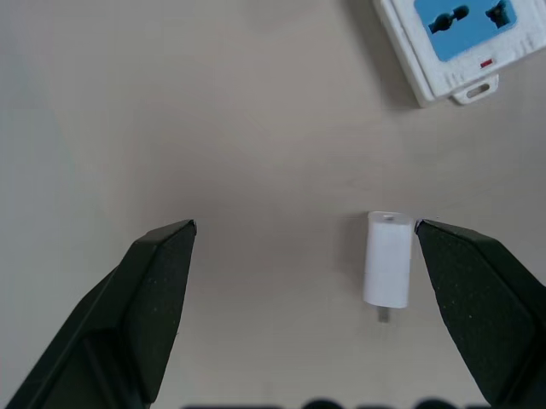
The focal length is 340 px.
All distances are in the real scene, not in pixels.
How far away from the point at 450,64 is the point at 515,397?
132mm

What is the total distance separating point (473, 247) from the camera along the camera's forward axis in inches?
2.98

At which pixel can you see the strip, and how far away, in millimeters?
(448,46), 144 millimeters

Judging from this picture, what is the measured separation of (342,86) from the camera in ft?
0.61

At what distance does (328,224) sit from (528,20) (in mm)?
130

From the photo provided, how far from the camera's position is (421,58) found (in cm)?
14.9

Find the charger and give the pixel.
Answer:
(388, 269)

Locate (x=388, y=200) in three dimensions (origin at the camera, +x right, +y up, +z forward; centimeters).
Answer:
(6.6, 0.3, 19.1)

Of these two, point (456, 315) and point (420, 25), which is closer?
point (456, 315)

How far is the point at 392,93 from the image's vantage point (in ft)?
0.59

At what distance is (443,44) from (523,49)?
0.03m

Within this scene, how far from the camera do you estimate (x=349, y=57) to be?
0.18 meters

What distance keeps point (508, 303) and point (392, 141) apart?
5.29 inches

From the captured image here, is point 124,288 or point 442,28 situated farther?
point 442,28

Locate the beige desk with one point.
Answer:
(213, 111)

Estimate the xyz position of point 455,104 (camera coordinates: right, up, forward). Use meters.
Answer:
(0.094, 0.052, 0.171)

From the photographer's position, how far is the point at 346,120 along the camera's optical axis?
0.19m

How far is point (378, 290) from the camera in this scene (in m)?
0.18

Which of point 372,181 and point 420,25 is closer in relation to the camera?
point 420,25

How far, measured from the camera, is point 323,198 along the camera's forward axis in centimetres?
20.1
